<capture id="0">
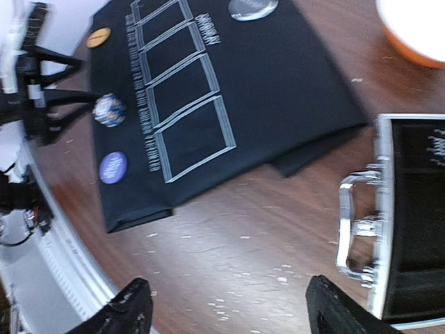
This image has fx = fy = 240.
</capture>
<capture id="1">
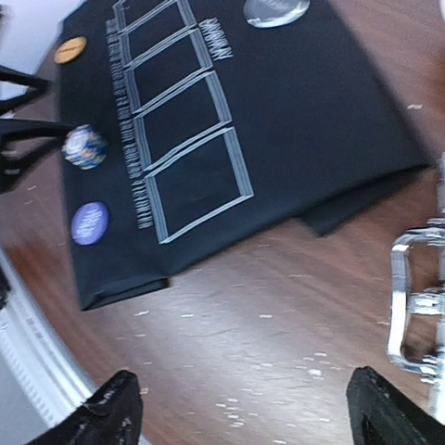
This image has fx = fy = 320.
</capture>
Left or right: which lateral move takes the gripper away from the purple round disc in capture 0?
Right.
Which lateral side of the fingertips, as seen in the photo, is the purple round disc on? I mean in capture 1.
Left.
